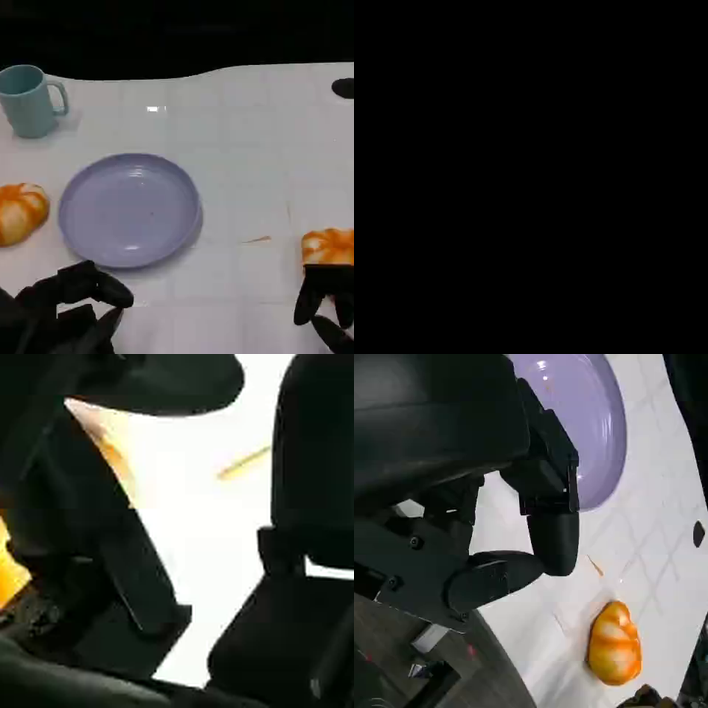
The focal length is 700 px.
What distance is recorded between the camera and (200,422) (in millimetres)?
268

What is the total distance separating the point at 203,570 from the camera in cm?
35.5

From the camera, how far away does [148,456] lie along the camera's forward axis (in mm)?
274

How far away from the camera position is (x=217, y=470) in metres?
0.295
